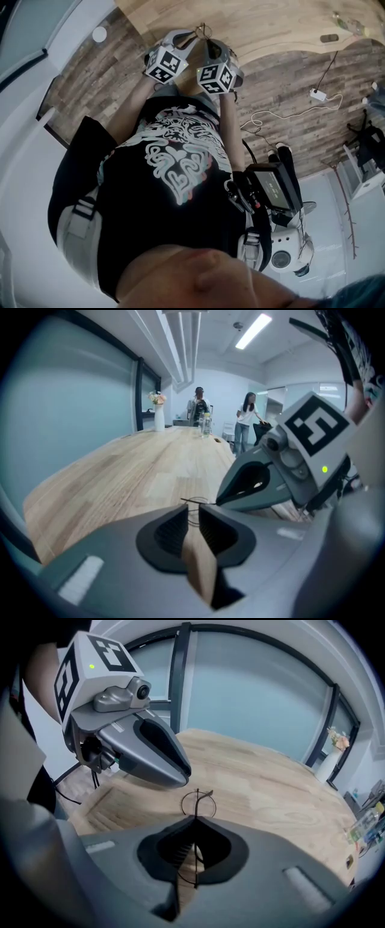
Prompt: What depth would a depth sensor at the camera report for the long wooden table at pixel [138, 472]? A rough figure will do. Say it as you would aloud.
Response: Two hundred twenty-nine millimetres

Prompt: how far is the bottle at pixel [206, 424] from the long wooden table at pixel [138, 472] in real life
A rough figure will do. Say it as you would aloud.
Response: Five hundred twenty-six millimetres

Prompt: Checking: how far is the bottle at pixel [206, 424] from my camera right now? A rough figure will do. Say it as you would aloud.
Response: Five hundred ninety-nine millimetres

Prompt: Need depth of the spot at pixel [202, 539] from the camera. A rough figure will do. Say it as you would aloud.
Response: One hundred six millimetres

